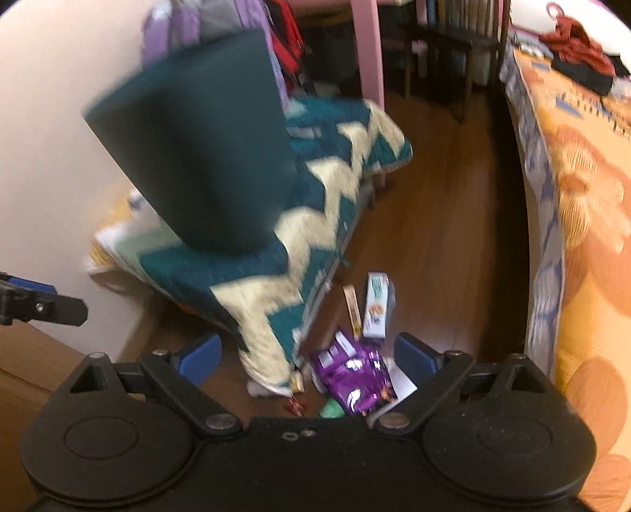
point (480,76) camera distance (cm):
122.7
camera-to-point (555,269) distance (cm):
37.9
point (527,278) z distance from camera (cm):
70.3
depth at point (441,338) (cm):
68.0
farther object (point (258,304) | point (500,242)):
point (500,242)
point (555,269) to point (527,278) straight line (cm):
39.5
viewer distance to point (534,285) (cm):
44.3
